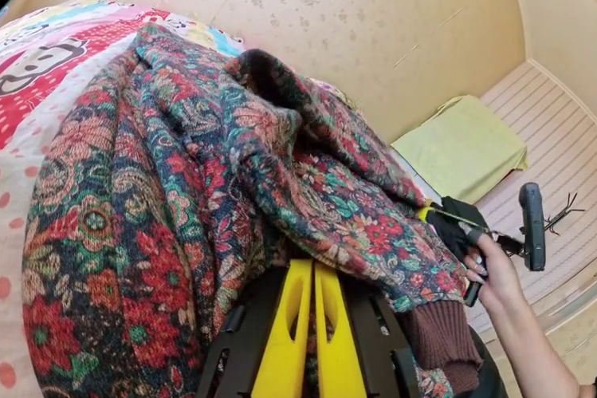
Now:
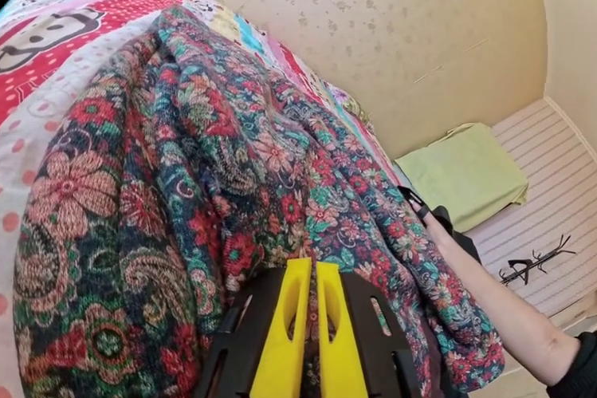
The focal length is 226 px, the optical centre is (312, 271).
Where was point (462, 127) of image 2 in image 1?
[451, 101]
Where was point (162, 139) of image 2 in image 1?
[148, 116]
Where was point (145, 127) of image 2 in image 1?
[135, 114]
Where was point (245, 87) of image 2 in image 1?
[214, 77]
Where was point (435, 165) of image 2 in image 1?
[431, 143]
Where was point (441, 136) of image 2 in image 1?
[432, 114]
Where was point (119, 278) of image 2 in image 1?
[110, 189]
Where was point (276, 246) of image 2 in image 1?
moved
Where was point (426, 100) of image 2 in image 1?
[411, 80]
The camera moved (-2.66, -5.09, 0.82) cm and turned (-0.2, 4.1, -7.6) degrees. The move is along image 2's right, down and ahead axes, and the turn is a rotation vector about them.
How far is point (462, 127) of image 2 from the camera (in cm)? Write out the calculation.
Match in image 1: (451, 101)
Lens distortion: too large to triangulate
Depth ≈ 153.7 cm
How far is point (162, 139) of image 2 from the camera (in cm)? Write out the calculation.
Match in image 1: (148, 116)
Lens distortion: too large to triangulate
Depth ≈ 9.5 cm
